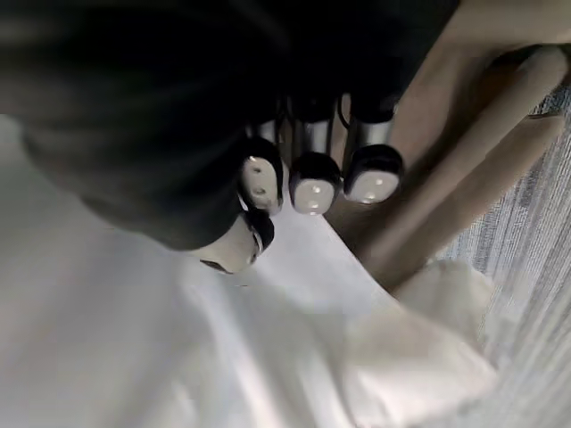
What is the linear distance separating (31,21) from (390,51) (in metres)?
0.073

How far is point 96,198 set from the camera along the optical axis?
63mm

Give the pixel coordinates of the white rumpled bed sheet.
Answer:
[161, 358]

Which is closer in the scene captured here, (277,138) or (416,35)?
(416,35)

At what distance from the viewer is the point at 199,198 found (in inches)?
2.78

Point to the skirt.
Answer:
(303,321)

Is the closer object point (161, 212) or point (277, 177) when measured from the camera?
point (161, 212)

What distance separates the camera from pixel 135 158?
5.5 cm

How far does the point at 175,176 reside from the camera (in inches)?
2.45

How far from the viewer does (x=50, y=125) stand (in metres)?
0.047

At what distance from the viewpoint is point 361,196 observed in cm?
9.8

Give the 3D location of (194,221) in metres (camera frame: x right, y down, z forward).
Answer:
(-0.024, -0.001, 0.075)

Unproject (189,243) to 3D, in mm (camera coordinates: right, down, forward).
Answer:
(-28, 6, 84)

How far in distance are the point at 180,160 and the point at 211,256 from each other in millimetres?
42

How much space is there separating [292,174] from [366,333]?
0.114m

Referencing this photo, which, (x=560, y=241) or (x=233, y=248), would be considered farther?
(x=560, y=241)

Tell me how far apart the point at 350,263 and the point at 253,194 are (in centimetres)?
8.2

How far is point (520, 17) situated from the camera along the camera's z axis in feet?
0.477

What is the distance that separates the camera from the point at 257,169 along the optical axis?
0.290ft
